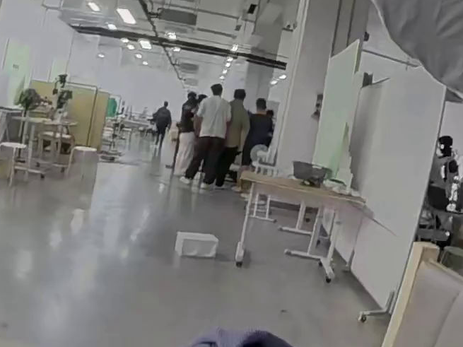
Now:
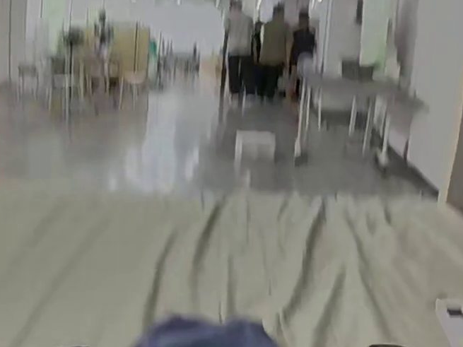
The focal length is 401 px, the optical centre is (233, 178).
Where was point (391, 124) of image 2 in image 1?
[339, 230]
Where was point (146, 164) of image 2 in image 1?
[82, 254]
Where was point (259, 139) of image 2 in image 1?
[201, 238]
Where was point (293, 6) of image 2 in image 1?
[254, 88]
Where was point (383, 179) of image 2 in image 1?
[325, 285]
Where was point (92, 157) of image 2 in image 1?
[28, 238]
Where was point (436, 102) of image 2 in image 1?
[386, 218]
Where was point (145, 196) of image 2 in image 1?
out of view
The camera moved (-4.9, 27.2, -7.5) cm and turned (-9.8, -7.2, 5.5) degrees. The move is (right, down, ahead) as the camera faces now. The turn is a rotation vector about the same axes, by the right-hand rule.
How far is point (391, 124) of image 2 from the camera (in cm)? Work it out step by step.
Same point in image 1: (339, 230)
Lens distortion: too large to triangulate
Estimated depth ~ 390.4 cm
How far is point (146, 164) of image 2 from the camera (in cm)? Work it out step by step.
Same point in image 1: (82, 254)
Lens distortion: too large to triangulate
Estimated depth ~ 313.5 cm
